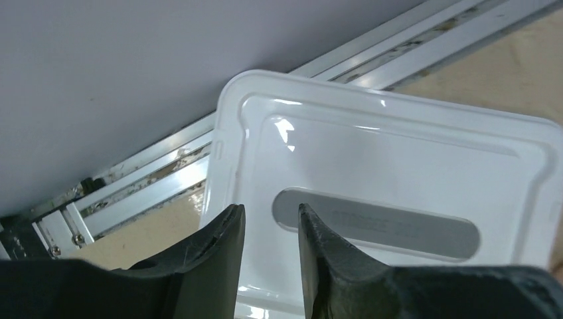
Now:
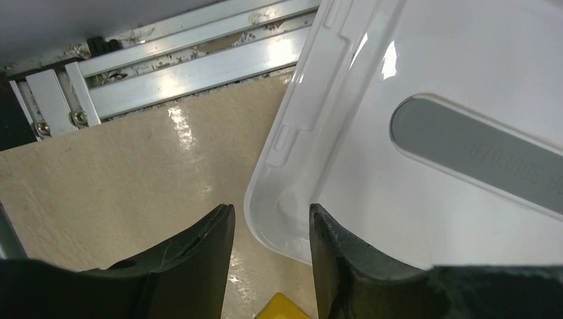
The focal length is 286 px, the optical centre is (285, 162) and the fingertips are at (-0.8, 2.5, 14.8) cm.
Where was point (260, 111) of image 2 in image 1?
[191, 216]
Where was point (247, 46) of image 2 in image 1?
[180, 171]
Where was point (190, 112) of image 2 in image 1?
[149, 223]
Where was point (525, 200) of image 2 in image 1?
[383, 244]
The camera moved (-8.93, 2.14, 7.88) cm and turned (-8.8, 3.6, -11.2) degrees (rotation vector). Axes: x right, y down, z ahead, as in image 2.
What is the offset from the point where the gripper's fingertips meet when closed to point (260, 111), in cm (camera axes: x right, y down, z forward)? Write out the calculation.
Match in image 1: (191, 216)
Lens distortion: small
Corrected for the turn = (191, 216) rotated by (8.8, -3.6, 11.2) degrees = (167, 151)
Disparity in x = 167 - 260 = -93 px
Pixels from centre = 167 - 285 = -118 px
Depth = (focal length × move right - pixels from centre × move ahead) / disparity = (286 × (-8.93) - (-118) × 7.88) / (-93) = (-2553.98 - (-929.84)) / (-93) = -1624.14 / (-93) = 17.5 cm
Right of the camera = (x - centre x) × depth / focal length = (260 - 285) × 17.5 / 286 = -1.5 cm
Down from the camera = (y - centre y) × depth / focal length = (111 - 162) × 17.5 / 286 = -3.1 cm
Offset = (right, down, depth) - fingertips = (-1.5, -3.1, 17.5) - (-0.8, 2.5, 14.8) = (-0.7, -5.6, 2.7) cm
Between the fingers? no
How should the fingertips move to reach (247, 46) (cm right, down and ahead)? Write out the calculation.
Match in image 1: (180, 171)
Lens distortion: small
Corrected for the turn = (180, 171) rotated by (8.8, -3.6, 11.2) degrees = (162, 104)
Disparity in x = 162 - 247 = -85 px
Pixels from centre = 162 - 285 = -123 px
Depth = (focal length × move right - pixels from centre × move ahead) / disparity = (286 × (-8.93) - (-123) × 7.88) / (-85) = (-2553.98 - (-969.24)) / (-85) = -1584.74 / (-85) = 18.6 cm
Right of the camera = (x - centre x) × depth / focal length = (247 - 285) × 18.6 / 286 = -2.5 cm
Down from the camera = (y - centre y) × depth / focal length = (46 - 162) × 18.6 / 286 = -7.5 cm
Offset = (right, down, depth) - fingertips = (-2.5, -7.5, 18.6) - (-0.8, 2.5, 14.8) = (-1.7, -10.0, 3.8) cm
Between the fingers? no
